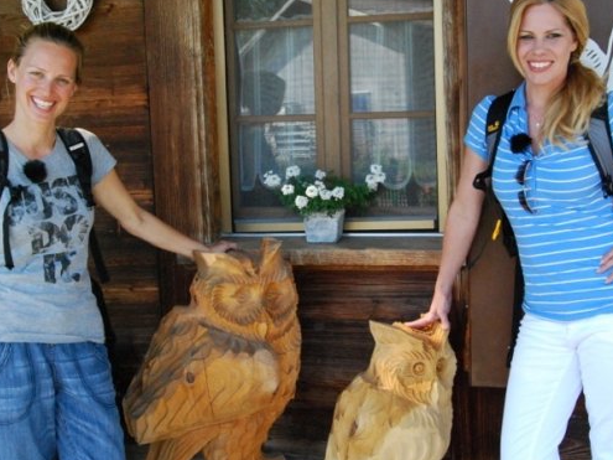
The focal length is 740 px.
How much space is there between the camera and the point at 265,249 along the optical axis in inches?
94.9

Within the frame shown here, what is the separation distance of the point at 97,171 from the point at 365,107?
1.17 metres

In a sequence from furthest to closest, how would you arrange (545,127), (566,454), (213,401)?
(566,454)
(213,401)
(545,127)

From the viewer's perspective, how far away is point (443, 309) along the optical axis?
2.26 meters

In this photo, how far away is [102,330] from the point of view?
7.42 feet

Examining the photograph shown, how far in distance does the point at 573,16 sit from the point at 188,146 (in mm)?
1521

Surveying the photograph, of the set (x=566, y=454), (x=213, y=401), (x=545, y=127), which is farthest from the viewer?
(x=566, y=454)

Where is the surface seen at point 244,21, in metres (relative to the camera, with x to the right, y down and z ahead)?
(-0.25, -0.85, 3.02)

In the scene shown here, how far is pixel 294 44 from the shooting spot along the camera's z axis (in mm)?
3002

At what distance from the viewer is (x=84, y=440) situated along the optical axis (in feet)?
7.10

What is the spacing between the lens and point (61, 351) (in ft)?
6.97

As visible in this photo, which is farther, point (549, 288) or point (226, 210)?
point (226, 210)

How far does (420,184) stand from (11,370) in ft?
5.46

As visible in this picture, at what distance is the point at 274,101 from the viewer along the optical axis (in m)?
3.05

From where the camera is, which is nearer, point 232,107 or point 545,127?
point 545,127

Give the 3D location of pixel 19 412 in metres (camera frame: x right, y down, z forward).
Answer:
(-0.78, 0.50, 2.04)

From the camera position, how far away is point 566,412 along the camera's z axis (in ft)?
6.66

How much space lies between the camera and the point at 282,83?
3.03 meters

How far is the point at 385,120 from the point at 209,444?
4.61 ft

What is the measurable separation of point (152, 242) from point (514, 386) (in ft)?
4.10

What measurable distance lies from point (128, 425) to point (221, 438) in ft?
1.03

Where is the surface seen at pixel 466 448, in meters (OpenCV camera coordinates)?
(0.61, 0.83, 2.83)
